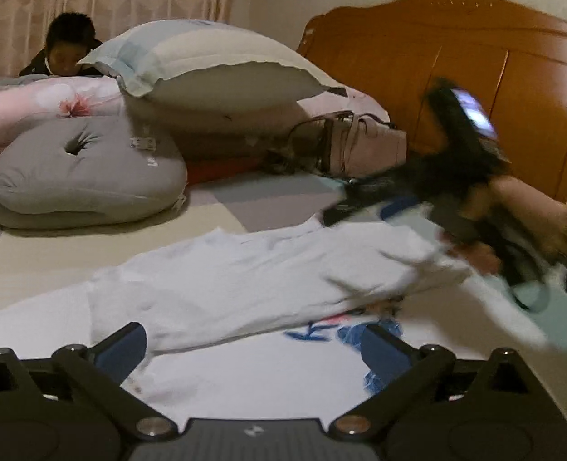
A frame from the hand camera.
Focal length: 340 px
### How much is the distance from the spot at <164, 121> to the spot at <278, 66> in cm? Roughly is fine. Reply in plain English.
Approximately 25 centimetres.

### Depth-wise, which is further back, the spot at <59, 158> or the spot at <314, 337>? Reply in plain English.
The spot at <59, 158> is farther.

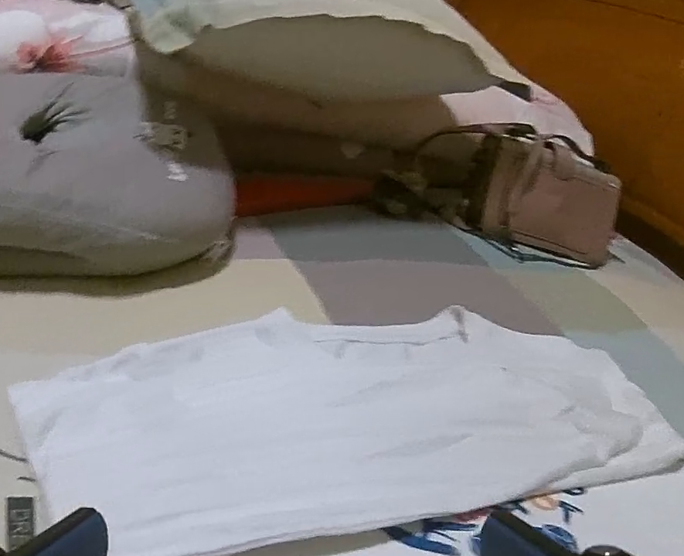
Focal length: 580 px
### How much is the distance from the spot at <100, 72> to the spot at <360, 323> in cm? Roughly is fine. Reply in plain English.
Approximately 40 centimetres.

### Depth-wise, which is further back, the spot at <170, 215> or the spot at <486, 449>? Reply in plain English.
The spot at <170, 215> is farther.

